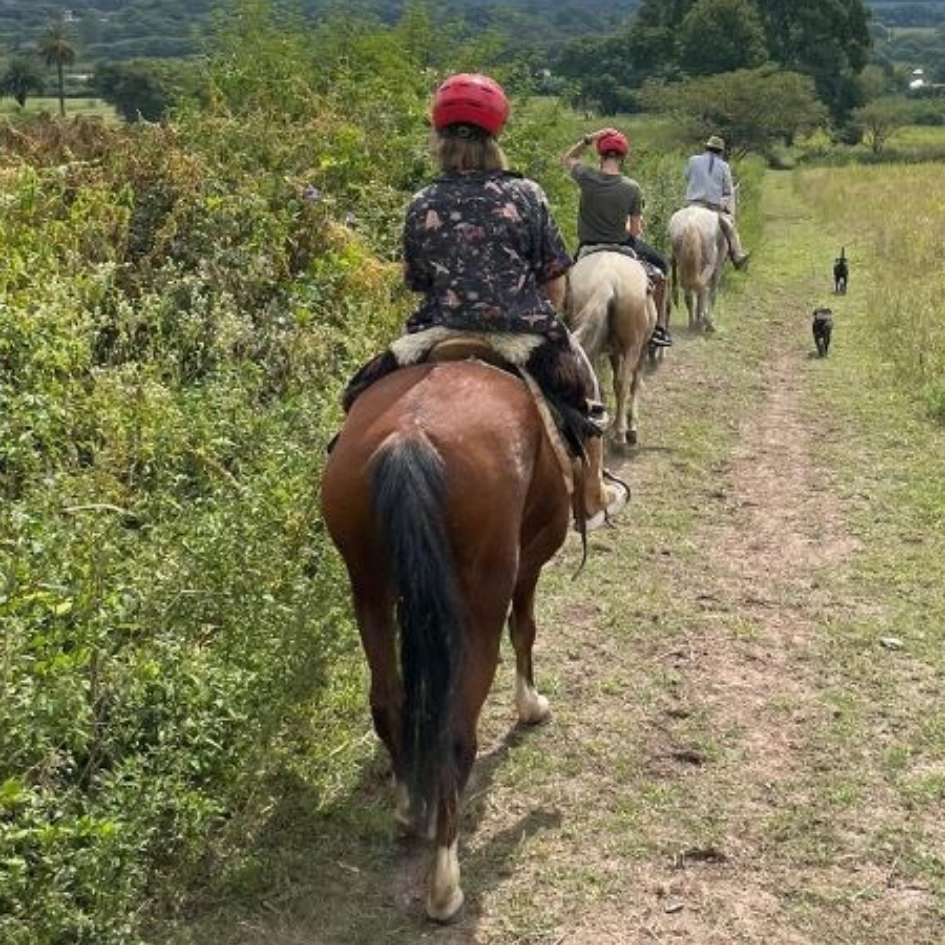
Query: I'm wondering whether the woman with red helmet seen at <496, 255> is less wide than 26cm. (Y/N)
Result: N
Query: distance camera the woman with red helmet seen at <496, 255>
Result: 179.1in from the camera.
